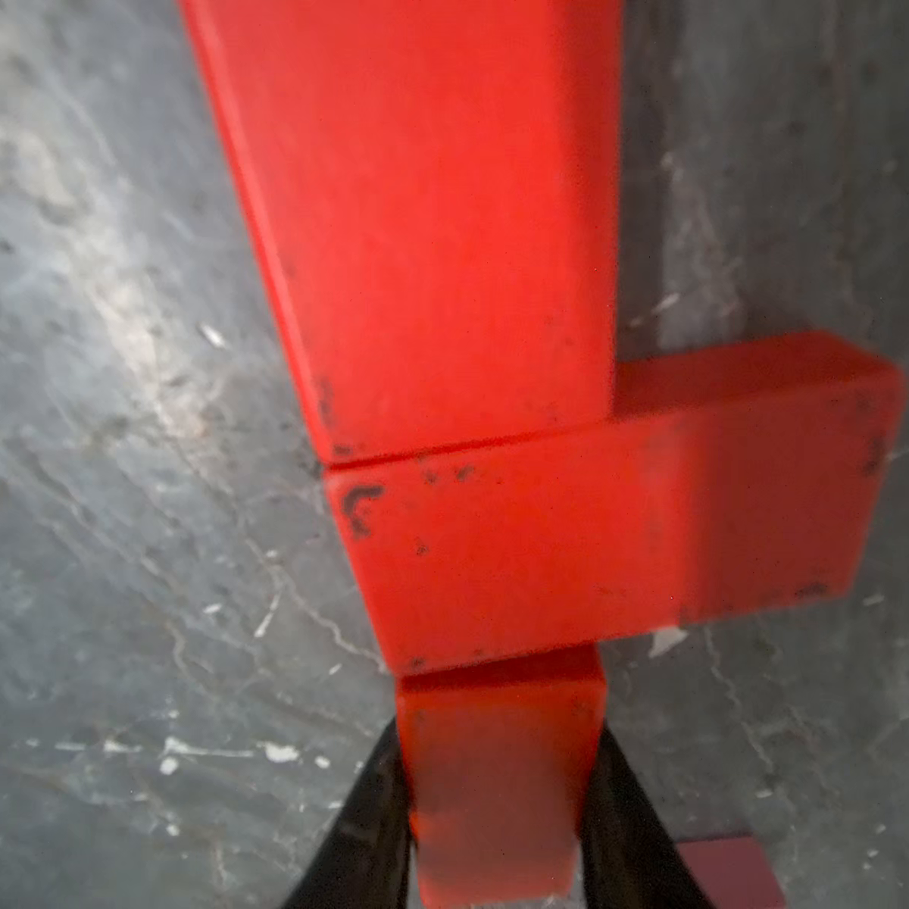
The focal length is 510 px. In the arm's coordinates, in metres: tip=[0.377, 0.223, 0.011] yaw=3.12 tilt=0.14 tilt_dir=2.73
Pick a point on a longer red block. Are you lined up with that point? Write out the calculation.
Longer red block: at (495, 727)
Spot straight below the gripper: (505, 745)
Error right in the image ~ -0.003 m
Error up in the image ~ 0.023 m
Image right, in the arm's axes = (cos(yaw), sin(yaw)) = (cos(3.12), sin(3.12)) = (-1.000, 0.022)
Image up, in the arm's axes = (-sin(yaw), cos(yaw)) = (-0.022, -1.000)
Move = error right * image right + error up * image up = -0.003 * (-1.000, 0.022) + 0.023 * (-0.022, -1.000) = (0.002, -0.023) m
New position = tip + move = (0.377, 0.223) + (0.002, -0.023) = (0.379, 0.200) m
Distance to move = sqrt(0.002**2 + (-0.023)**2) = 0.023 m
Lined up (within 0.02 m)? 0.023 >= 0.02, so no
